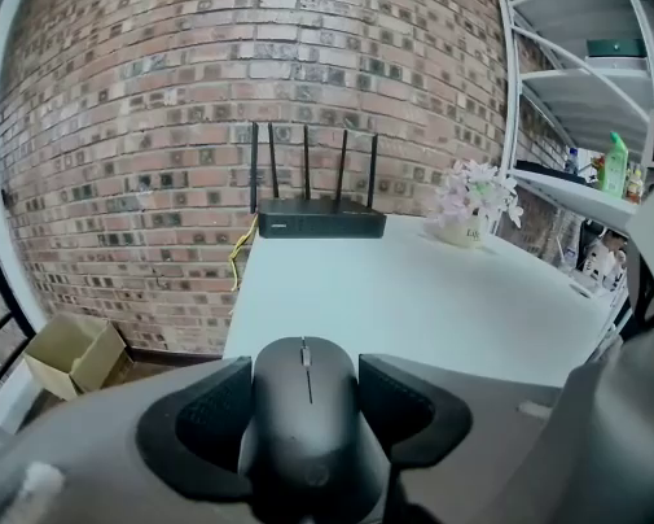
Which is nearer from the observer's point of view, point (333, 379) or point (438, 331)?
point (333, 379)

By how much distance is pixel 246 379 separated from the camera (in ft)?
0.261

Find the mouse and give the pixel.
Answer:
(307,436)

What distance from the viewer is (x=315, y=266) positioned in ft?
0.850

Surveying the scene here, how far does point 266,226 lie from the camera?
31.6cm

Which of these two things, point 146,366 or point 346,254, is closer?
point 346,254

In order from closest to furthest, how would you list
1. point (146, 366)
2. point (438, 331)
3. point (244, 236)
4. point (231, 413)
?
point (231, 413) < point (438, 331) < point (244, 236) < point (146, 366)

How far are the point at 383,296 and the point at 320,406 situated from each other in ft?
0.508

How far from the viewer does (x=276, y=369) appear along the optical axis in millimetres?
93

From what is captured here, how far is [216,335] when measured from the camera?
72.2 cm

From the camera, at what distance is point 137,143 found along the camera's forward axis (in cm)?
36.0

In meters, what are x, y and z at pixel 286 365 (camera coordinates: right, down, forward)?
(-0.020, 0.054, 0.094)

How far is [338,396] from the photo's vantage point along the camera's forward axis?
85 millimetres

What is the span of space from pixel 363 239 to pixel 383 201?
0.313m

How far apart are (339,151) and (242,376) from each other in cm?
58.8

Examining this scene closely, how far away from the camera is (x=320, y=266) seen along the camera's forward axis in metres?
0.261

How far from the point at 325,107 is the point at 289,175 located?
0.726 ft

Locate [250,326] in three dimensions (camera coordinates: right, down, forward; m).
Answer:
(-0.063, 0.054, 0.152)
